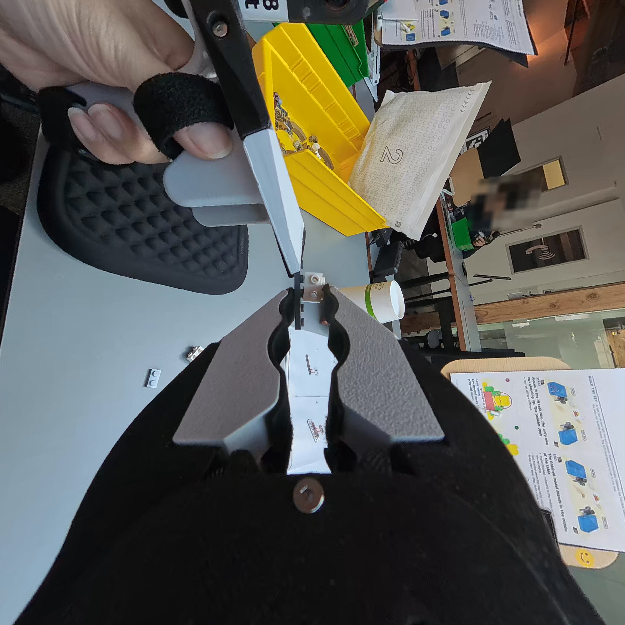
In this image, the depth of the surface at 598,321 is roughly 323.9 centimetres.
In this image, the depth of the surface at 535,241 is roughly 386.5 centimetres.
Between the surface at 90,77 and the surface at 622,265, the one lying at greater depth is the surface at 622,265.
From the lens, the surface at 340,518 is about 4.7 centimetres away.
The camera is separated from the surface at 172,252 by 25.2 centimetres.
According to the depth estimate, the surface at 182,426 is 6.7 centimetres from the camera.
